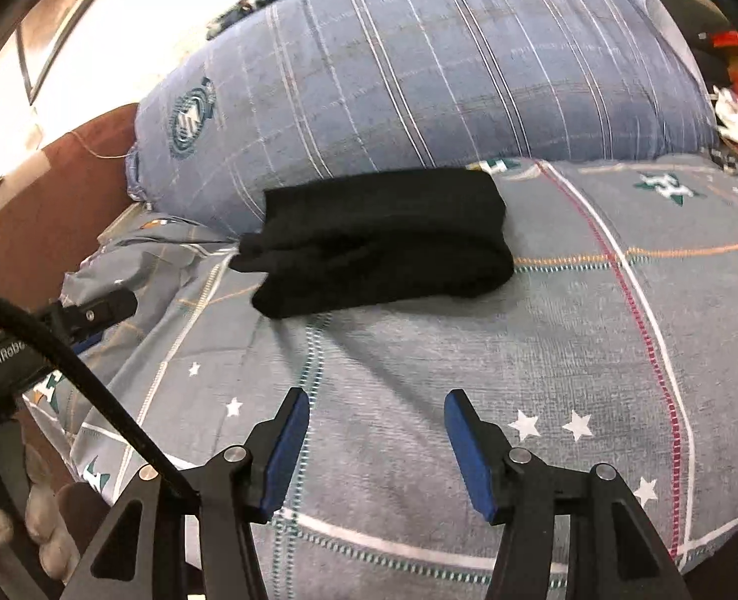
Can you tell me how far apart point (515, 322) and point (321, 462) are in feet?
0.484

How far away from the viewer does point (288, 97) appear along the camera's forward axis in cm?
42.5

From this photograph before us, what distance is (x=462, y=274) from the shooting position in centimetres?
18.7

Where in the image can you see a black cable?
(81, 370)

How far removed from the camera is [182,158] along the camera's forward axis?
1.664 feet

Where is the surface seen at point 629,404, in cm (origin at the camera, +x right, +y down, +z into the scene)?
(14.2, 5.5, 11.4)

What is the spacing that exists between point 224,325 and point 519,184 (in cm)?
37.1

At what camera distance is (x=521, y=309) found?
182 millimetres

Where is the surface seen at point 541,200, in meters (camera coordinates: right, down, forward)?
(0.174, -0.103, 0.267)

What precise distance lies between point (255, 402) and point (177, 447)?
0.101 meters

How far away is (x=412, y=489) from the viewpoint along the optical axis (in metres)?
0.137

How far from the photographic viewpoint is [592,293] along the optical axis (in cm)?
16.7

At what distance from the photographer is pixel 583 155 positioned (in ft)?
1.183

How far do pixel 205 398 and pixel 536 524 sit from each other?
0.268m

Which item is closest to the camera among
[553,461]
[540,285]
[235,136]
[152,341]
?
[553,461]

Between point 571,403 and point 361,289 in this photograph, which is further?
point 361,289

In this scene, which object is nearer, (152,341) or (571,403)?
(571,403)

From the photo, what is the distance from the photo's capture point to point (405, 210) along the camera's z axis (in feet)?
0.650
